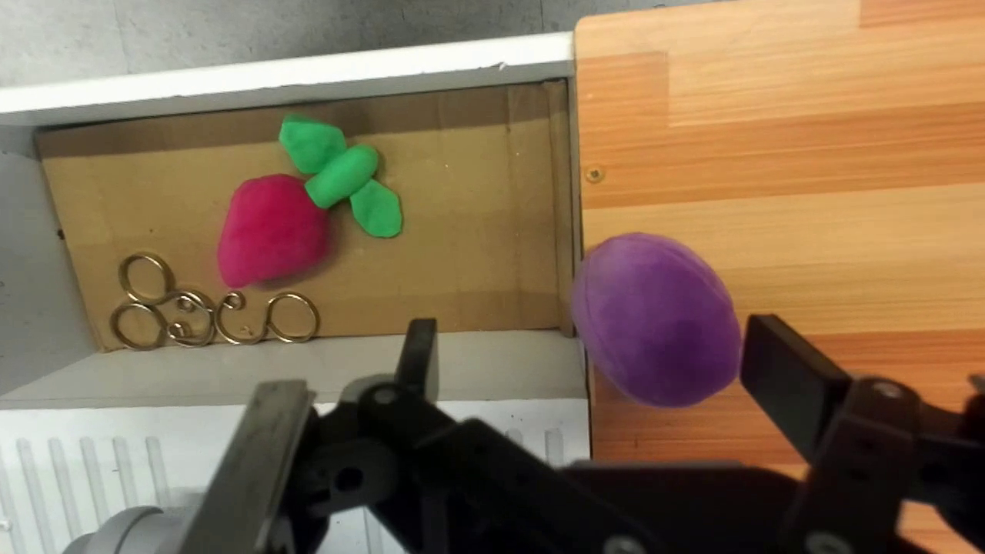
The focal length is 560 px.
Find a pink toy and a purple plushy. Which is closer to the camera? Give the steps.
Pink toy: pixel (273, 231), depth: about 32.5 cm
Purple plushy: pixel (654, 319), depth: about 21.3 cm
Depths: 21.3 < 32.5
Closer: purple plushy
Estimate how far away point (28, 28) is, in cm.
86.6
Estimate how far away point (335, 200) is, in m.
0.340
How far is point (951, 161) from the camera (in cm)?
22.9
